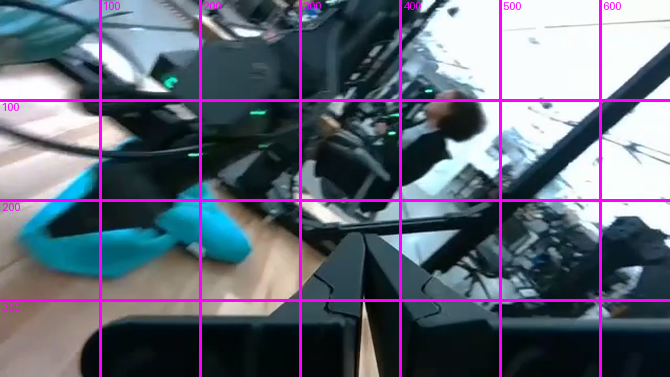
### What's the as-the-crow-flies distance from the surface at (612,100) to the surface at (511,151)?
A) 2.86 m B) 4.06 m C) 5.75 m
B) 4.06 m

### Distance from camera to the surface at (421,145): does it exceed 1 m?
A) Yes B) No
A) Yes

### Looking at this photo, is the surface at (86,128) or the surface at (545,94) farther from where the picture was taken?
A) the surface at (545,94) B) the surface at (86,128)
A) the surface at (545,94)

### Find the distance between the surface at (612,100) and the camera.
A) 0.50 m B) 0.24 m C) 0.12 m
A) 0.50 m

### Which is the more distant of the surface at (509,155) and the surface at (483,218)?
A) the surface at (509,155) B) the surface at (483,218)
A) the surface at (509,155)

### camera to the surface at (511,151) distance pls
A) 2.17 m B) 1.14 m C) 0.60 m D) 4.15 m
D) 4.15 m

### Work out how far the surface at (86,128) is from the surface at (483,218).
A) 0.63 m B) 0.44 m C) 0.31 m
A) 0.63 m

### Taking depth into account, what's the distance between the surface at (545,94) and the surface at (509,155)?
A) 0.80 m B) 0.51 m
A) 0.80 m

